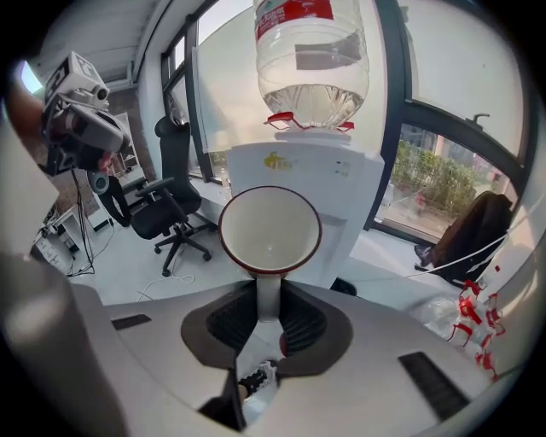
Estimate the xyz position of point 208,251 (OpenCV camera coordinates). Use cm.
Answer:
(-54.7, 29.2, 101.6)

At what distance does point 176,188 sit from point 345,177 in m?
1.119

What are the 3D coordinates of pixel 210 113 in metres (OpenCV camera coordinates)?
(-0.646, -1.075, 1.046)

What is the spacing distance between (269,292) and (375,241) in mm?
767

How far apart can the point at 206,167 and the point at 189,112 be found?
0.697 meters

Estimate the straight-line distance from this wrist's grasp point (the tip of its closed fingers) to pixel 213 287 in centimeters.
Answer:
95.1

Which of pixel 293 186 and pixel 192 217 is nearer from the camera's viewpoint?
pixel 293 186

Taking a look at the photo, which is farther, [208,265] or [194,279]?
[208,265]

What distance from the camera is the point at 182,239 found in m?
1.035

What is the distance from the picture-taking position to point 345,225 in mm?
196

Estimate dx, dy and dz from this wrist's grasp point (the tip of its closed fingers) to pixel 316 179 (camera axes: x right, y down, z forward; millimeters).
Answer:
(73, -109, 75)

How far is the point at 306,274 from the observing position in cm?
33.7

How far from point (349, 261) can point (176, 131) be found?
1437 millimetres

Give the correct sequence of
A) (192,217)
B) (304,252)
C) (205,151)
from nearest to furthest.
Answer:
(304,252), (205,151), (192,217)

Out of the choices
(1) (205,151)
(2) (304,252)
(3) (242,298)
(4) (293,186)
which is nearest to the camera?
(3) (242,298)

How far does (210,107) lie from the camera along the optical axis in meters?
1.003

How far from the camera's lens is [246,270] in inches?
3.41

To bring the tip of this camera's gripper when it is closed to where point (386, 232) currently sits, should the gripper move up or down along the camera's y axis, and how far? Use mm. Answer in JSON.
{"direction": "down", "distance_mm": 40}

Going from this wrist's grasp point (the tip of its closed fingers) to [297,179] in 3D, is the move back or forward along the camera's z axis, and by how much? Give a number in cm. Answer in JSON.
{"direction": "forward", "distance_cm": 9.3}

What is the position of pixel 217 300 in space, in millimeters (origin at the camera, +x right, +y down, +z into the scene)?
(-33, 50, 65)

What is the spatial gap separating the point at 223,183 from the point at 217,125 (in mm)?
603

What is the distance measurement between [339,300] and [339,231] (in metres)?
0.166

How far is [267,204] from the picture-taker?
11.8 centimetres

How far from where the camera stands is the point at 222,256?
1.054 meters

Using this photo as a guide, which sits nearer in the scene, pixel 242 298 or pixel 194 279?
pixel 242 298

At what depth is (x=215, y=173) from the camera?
152.1 cm

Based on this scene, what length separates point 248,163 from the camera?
0.781 ft
